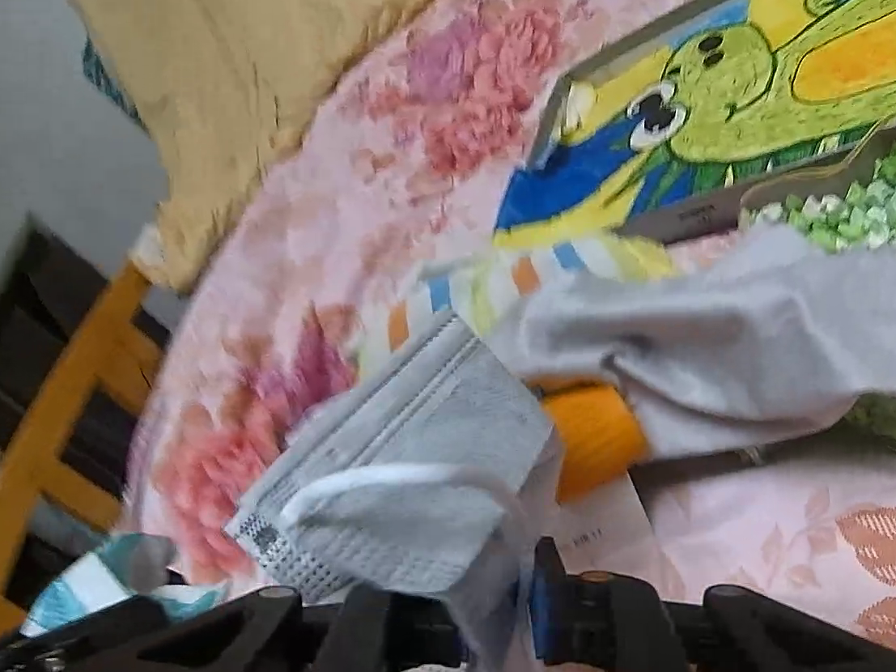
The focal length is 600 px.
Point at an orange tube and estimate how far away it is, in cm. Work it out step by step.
Location: (588, 444)
Endpoints: (589, 384), (604, 484)
Size in the image = sqrt((604 - 589)^2 + (484 - 384)^2) = 101 px
Actual size ≈ 3.9 cm
Distance from the camera = focal length * actual size / size in the image = 600 * 3.9 / 101 = 23.2 cm
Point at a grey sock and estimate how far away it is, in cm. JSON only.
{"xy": [734, 347], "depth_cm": 18.6}
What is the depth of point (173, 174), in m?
1.037
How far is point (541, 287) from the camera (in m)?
0.239
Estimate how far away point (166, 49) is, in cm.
95.4
